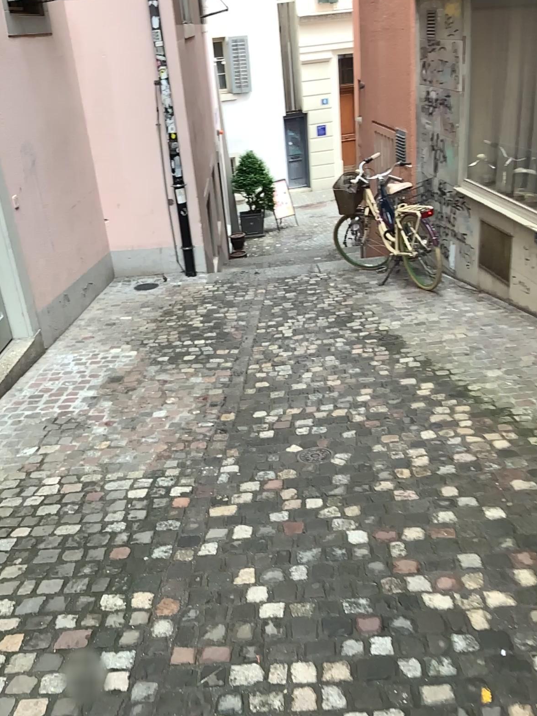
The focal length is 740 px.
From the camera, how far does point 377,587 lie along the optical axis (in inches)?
102

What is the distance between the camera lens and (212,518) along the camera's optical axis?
125 inches

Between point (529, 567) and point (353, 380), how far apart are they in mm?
2105

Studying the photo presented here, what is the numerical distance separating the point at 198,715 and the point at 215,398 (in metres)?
2.62

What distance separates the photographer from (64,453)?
4.00m

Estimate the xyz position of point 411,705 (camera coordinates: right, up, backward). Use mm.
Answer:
(407, -984, -2085)

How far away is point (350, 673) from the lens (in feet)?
7.25

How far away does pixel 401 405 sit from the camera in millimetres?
4161

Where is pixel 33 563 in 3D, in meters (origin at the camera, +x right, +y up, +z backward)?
(-0.94, -0.82, -2.91)

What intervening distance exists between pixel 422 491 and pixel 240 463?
94 cm

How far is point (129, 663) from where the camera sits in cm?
232

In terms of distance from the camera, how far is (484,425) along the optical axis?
3.77 metres

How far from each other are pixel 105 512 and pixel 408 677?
1.64 m

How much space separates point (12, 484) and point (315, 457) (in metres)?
1.52

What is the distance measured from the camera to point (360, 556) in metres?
2.79

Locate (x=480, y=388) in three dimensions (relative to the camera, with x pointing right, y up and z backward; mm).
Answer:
(1228, -174, -4264)

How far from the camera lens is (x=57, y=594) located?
2.70 meters
